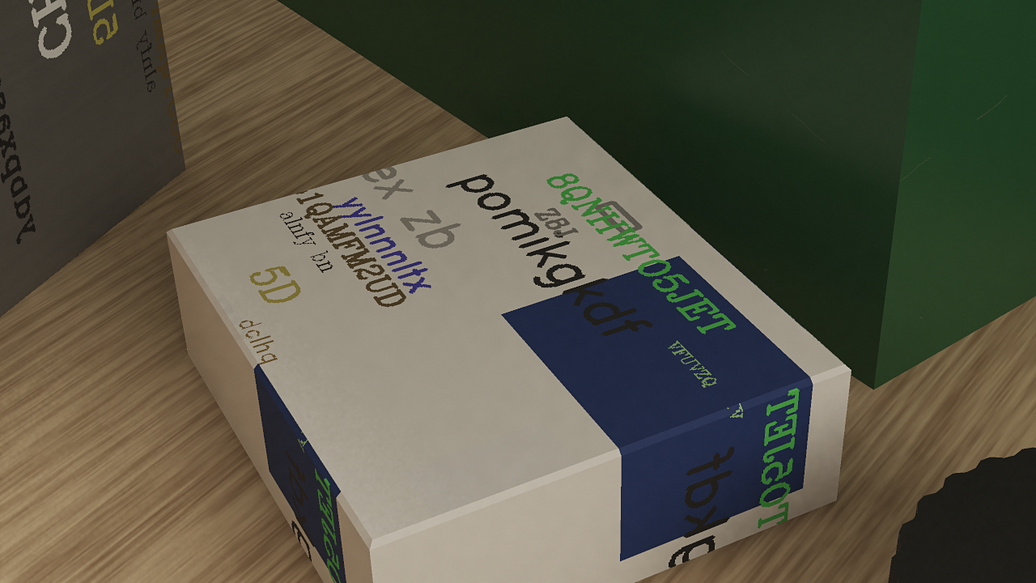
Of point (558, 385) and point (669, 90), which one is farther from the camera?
Point (669, 90)

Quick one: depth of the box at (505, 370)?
0.243 m

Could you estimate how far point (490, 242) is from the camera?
0.270 m

